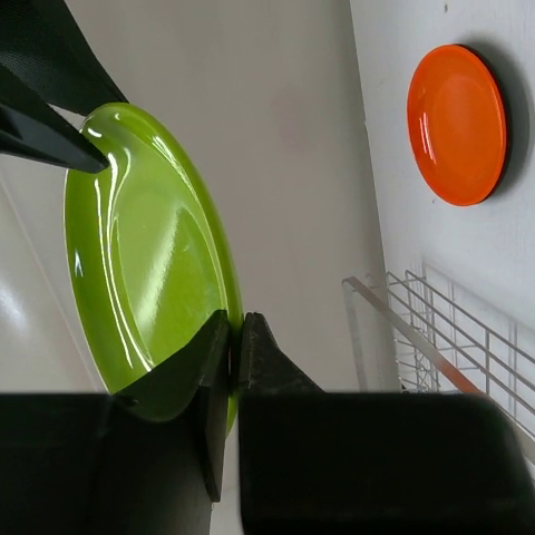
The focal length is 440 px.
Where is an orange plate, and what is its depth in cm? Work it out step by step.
Location: (455, 103)
Edges: (451, 44), (463, 206)
Span in pixels = √((463 - 451)² + (206 - 44)²) = 162 px
Physical span ≈ 14.8 cm
Distance from the camera = focal length · physical span / span in pixels = 440 · 14.8 / 162 = 40.2 cm
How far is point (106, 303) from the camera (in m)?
0.233
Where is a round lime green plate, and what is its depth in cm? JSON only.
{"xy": [149, 262], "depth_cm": 19.9}
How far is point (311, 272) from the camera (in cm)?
73.6
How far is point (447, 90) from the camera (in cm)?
42.8
